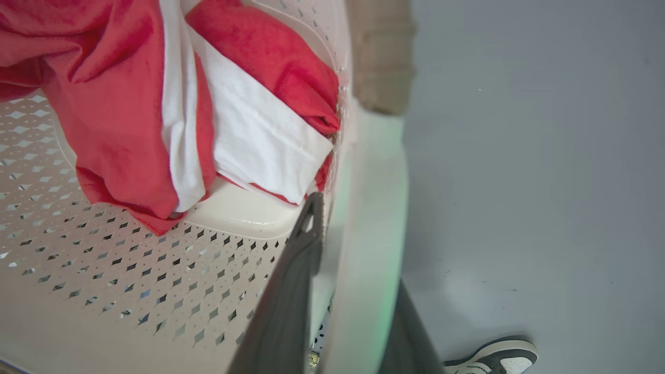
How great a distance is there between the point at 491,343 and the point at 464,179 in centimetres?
43.4

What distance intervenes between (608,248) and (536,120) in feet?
0.976

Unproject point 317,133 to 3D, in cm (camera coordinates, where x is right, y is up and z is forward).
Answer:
(-0.9, 3.7, 18.2)

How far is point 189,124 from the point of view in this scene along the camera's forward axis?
175mm

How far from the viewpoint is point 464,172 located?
0.443 metres

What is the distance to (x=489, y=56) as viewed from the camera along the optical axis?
381 millimetres

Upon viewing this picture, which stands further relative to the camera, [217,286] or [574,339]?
[574,339]

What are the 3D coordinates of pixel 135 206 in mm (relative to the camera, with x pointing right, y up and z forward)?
(-170, -20, 222)

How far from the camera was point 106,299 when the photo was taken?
7.32 inches

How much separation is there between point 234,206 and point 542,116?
0.473m

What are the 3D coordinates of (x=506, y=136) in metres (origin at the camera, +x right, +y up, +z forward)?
(0.290, 0.079, 0.414)

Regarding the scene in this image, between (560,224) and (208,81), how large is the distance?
0.588 meters

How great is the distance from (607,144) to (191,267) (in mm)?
607

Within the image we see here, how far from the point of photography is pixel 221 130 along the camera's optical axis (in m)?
0.185

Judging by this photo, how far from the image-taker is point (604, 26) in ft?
1.130

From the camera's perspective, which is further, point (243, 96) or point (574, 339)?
point (574, 339)

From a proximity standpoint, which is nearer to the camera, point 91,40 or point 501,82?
point 91,40

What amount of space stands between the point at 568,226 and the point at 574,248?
5.3 centimetres

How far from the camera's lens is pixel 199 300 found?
201 millimetres

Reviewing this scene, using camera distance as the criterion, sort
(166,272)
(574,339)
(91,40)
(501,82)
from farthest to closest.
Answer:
(574,339) → (501,82) → (166,272) → (91,40)

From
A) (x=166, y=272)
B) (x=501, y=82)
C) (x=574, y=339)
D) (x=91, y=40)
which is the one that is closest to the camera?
(x=91, y=40)

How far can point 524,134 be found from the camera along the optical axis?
1.342 feet

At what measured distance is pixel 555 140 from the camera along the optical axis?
0.404m
